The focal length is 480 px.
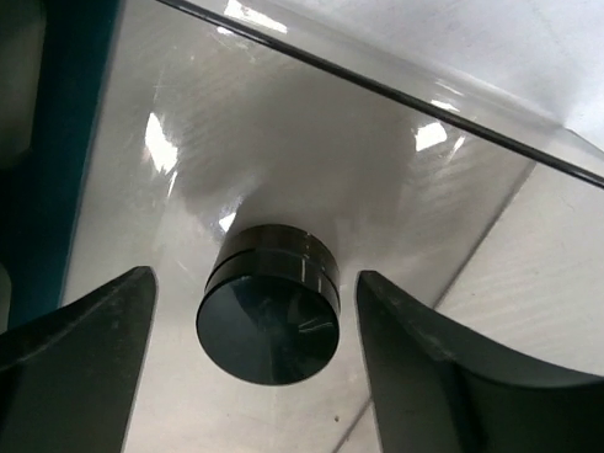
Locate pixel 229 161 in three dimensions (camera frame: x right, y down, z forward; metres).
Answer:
(-0.025, -0.022, 0.163)

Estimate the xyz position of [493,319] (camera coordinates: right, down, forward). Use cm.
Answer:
(7.1, 3.5, 18.3)

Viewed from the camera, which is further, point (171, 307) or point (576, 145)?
point (171, 307)

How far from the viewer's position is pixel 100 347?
104mm

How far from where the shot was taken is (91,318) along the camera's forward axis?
99 millimetres

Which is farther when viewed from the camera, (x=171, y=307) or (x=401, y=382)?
(x=171, y=307)

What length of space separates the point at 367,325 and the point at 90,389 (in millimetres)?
76

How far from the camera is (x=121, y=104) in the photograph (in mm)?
157

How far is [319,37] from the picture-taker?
143mm

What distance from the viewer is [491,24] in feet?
0.45

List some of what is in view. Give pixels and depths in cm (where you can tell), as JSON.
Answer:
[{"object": "round black compact", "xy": [267, 318], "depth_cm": 14.6}, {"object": "pulled-out smoky clear drawer", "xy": [192, 129]}]

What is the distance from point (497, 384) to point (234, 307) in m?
0.10

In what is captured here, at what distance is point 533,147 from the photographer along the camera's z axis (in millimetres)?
153

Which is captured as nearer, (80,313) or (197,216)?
(80,313)

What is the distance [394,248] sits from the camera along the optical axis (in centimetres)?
17.3

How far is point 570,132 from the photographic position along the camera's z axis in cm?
15.0

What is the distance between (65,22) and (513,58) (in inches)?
5.31

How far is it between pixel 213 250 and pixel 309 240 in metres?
0.04
